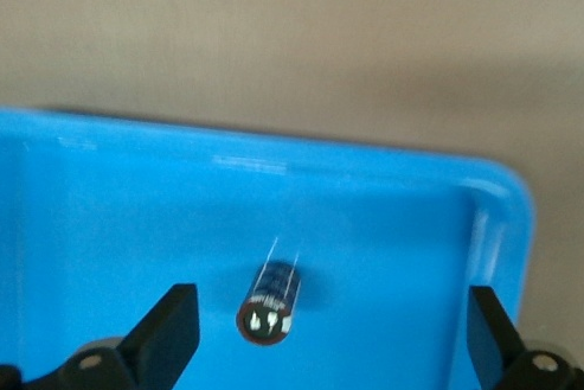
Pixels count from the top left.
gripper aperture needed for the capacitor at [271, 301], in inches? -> The capacitor at [271, 301]: about 1.1in.
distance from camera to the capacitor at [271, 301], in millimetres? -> It's 248mm away.
